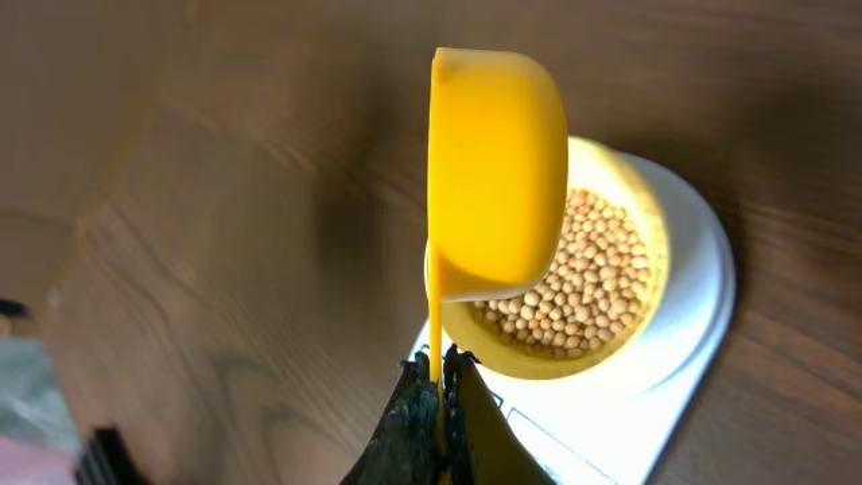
Operator: is the gripper right of the scale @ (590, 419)
Yes or no?
Robot: no
Operator: I want to know how far the yellow scoop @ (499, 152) is from the camera. A rough figure will do.
Robot: approximately 9 cm
Operator: How far must the jaws travel forward to reach the level of the bowl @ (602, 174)? A rough figure will do.
Robot: approximately 13 cm
Operator: In the left-right direction, how far is the bowl from the fingers? A rough figure will do.
Robot: 8 cm right
